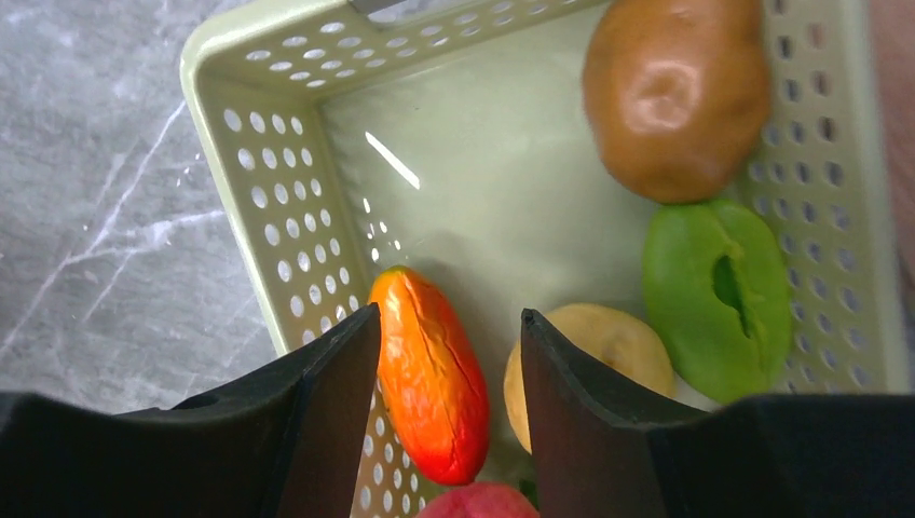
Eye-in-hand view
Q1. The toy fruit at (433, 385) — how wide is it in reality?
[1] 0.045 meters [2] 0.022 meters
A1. 1

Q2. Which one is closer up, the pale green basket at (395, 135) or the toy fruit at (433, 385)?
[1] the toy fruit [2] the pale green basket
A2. 1

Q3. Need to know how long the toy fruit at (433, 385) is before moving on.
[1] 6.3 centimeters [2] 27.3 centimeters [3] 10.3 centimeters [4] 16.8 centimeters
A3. 3

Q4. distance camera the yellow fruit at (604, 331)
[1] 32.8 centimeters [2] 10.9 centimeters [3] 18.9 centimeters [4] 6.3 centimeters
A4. 3

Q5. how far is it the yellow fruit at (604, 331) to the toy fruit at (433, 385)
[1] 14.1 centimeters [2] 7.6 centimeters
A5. 2

